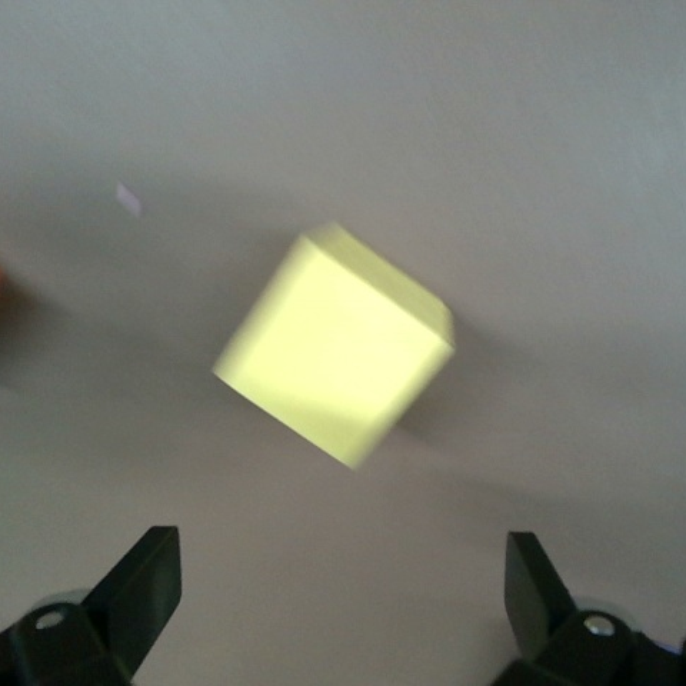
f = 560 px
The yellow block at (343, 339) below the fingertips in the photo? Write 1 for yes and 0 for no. 0
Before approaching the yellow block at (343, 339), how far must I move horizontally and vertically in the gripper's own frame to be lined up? left: 0.2 cm; up: 6.3 cm
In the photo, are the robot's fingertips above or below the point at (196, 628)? above
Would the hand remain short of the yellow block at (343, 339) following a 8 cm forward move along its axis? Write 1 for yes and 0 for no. 0
